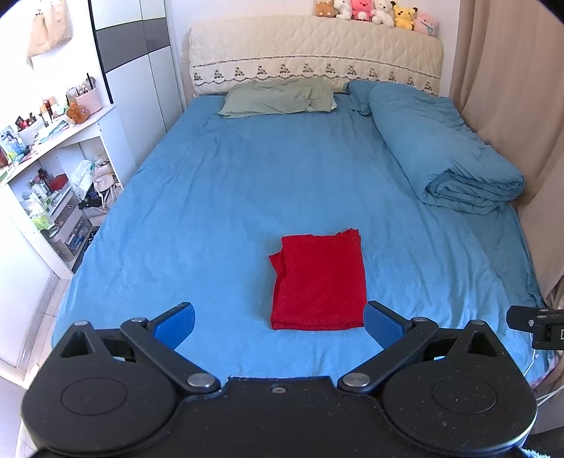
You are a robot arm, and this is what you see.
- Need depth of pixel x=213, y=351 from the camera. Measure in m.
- 0.540m
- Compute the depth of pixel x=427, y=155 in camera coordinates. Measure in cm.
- 76.8cm
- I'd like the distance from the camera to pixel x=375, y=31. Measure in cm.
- 123.7cm
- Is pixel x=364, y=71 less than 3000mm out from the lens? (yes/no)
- yes
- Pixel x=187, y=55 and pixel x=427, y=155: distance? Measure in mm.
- 1777mm
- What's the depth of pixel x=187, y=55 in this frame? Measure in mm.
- 1482mm
